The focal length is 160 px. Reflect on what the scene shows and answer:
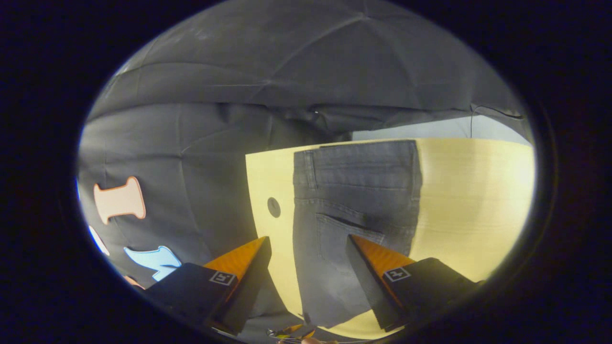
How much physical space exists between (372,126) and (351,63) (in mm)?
568

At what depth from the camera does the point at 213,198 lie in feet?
1.400

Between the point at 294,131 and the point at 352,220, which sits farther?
the point at 294,131

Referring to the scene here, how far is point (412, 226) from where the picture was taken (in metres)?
0.109

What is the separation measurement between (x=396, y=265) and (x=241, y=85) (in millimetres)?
473

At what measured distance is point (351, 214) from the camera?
0.161 m

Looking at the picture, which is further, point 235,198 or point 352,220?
point 235,198

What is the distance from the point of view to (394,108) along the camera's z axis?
536 mm

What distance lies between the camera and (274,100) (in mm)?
427

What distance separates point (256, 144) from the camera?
55.7cm

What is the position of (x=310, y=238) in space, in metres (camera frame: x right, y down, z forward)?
(0.005, 0.112, 0.221)

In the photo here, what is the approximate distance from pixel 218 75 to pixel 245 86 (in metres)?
0.090

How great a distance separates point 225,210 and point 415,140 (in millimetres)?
527

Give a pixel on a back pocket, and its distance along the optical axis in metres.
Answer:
[344,232], 0.168 metres

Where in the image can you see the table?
[474, 200]

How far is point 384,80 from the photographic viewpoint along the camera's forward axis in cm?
31.5

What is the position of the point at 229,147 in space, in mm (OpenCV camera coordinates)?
(-262, -109, 463)

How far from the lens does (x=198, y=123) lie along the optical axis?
1.186ft

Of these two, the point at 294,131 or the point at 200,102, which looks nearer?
the point at 200,102
